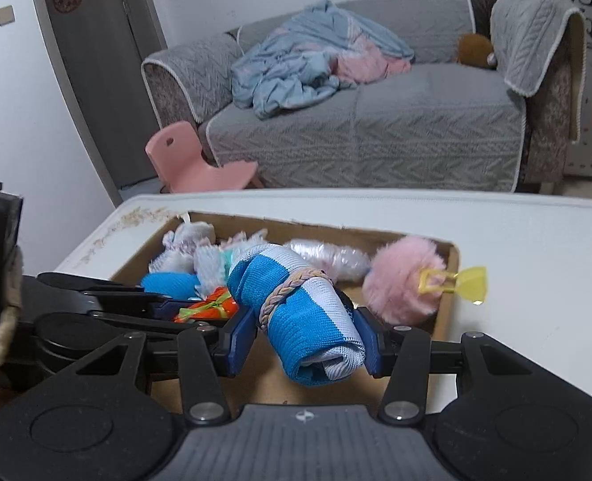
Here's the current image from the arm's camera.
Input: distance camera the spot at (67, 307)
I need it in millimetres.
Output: 155 mm
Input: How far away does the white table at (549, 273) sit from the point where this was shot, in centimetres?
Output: 24.5 cm
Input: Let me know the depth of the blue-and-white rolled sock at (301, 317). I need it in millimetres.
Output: 123 mm
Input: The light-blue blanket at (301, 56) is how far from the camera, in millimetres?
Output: 1142 mm
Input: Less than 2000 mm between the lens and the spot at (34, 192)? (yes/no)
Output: Yes
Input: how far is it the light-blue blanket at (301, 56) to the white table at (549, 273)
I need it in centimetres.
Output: 118.8 cm
